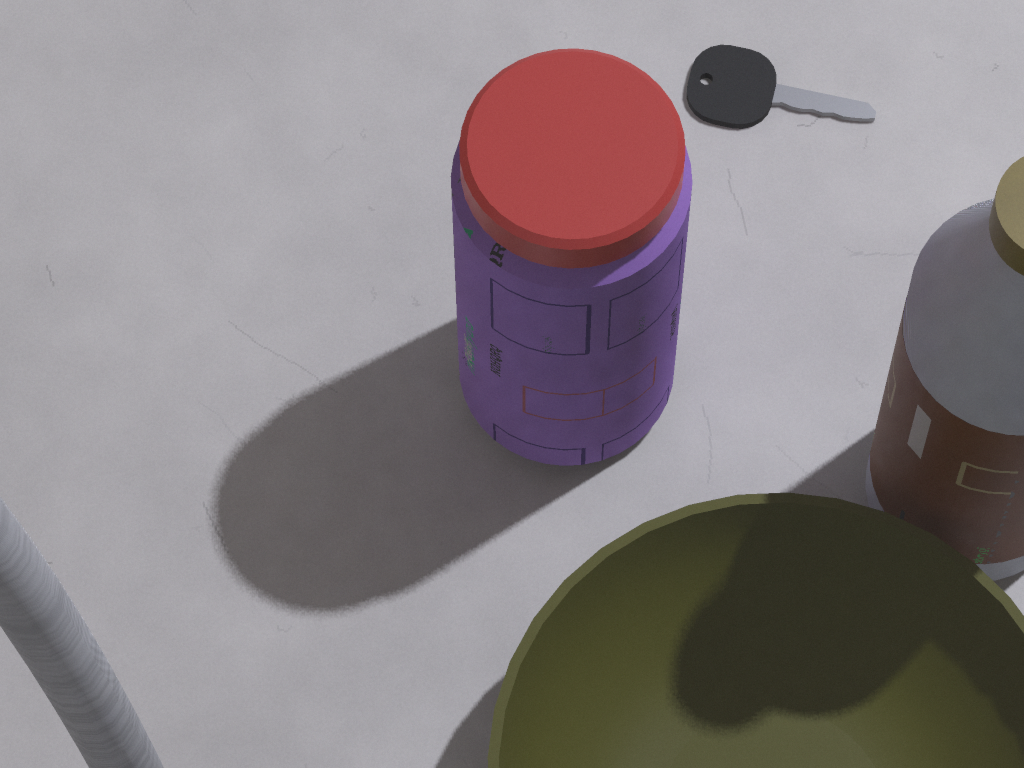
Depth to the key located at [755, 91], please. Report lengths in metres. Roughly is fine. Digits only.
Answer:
1.06
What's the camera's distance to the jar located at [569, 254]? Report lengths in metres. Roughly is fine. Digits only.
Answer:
0.89
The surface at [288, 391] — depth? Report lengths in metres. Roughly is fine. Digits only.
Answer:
1.03
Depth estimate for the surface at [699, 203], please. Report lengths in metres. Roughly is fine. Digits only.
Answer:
1.05
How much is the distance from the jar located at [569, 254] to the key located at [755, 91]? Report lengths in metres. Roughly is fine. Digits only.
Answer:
0.19
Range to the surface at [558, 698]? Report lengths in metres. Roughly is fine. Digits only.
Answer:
0.96
